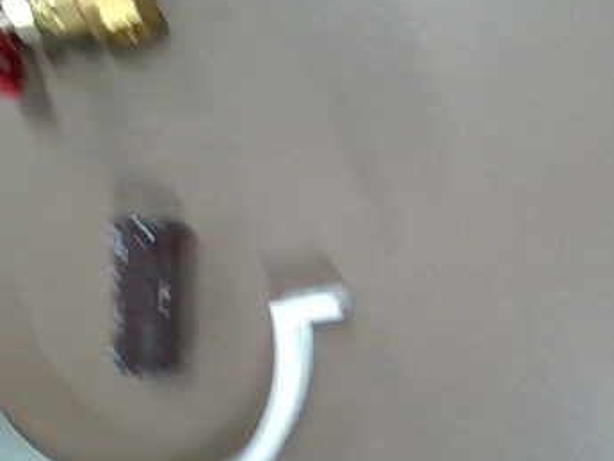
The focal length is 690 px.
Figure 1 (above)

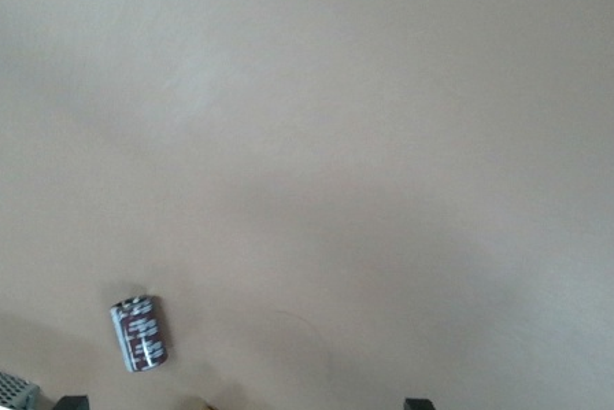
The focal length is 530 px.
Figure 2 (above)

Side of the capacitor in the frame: left.
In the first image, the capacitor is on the left.
